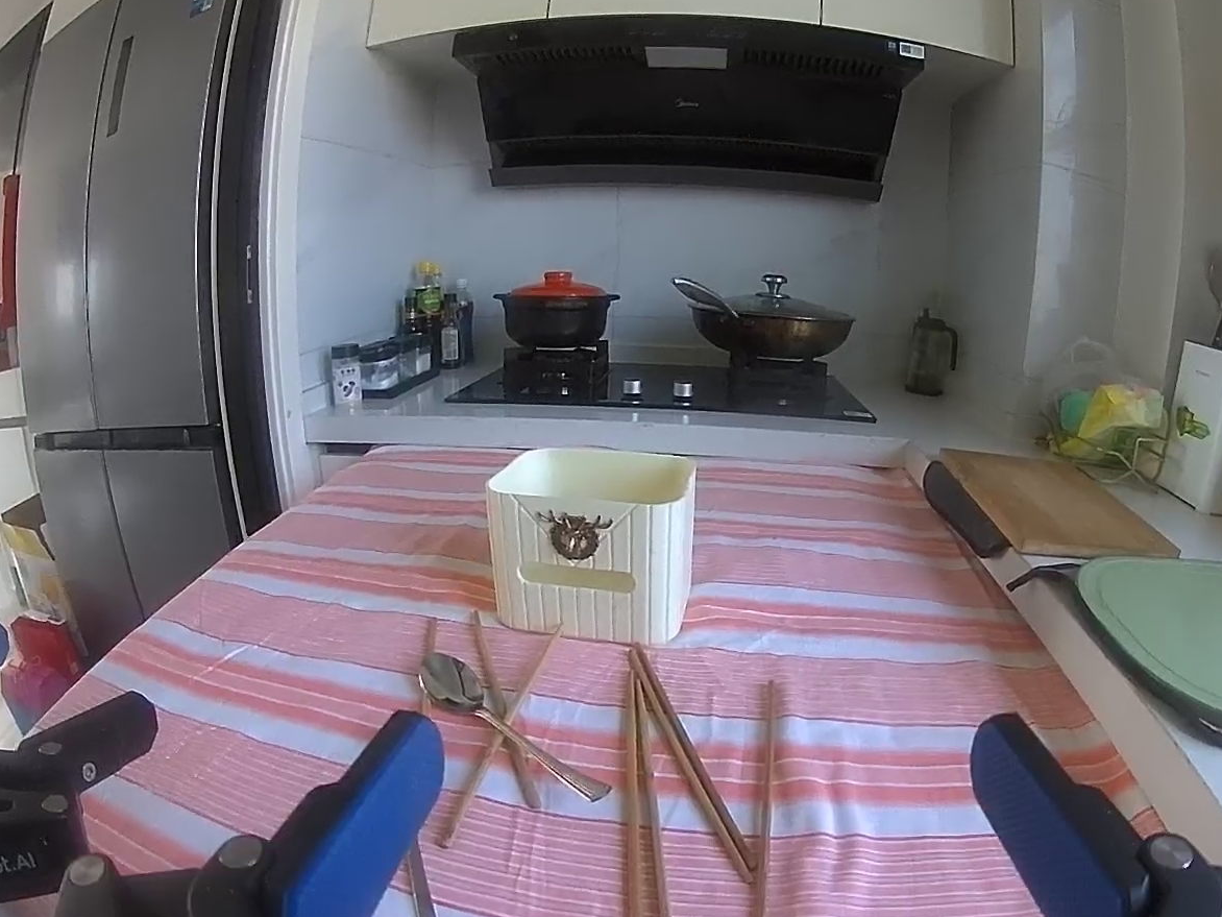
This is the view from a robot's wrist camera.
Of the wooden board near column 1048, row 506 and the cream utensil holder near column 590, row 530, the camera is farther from the wooden board.
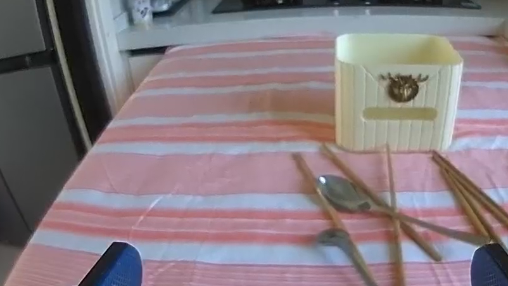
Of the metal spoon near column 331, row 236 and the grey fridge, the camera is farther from the grey fridge.
